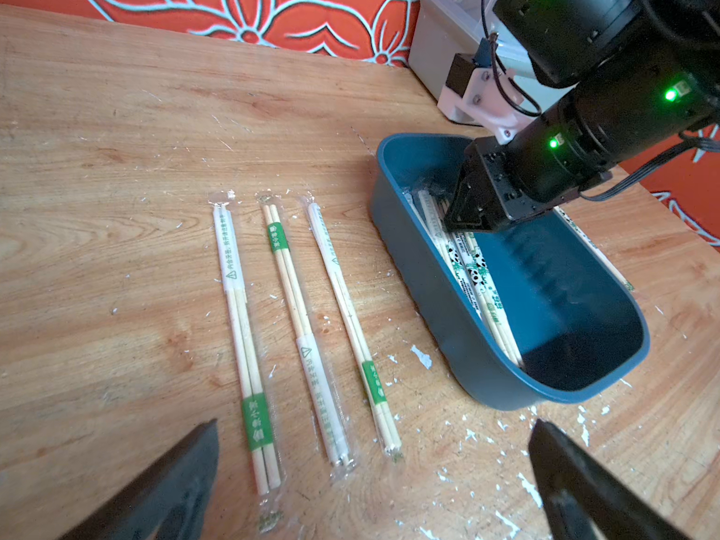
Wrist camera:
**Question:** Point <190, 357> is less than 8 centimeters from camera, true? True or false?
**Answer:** false

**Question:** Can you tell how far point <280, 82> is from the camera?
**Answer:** ~41.6 centimeters

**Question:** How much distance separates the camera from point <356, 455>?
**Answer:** ~19.0 centimeters

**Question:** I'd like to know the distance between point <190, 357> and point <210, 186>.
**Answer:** ~14.7 centimeters

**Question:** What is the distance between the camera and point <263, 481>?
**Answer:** ~17.1 centimeters

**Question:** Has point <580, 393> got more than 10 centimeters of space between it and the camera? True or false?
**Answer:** true

